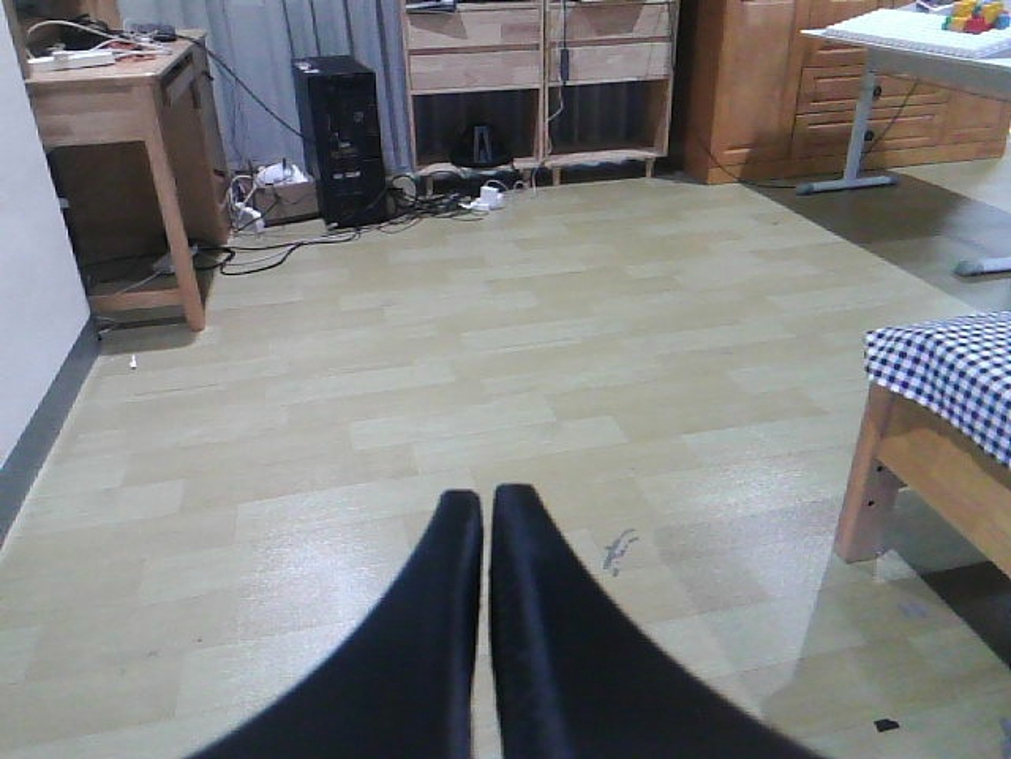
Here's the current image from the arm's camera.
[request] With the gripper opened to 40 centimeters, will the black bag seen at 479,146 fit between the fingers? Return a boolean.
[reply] true
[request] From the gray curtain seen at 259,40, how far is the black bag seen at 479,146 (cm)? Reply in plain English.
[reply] Straight line: 104.5 centimeters.
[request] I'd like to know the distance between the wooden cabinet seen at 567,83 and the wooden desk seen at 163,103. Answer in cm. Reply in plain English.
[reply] About 179.1 centimeters.
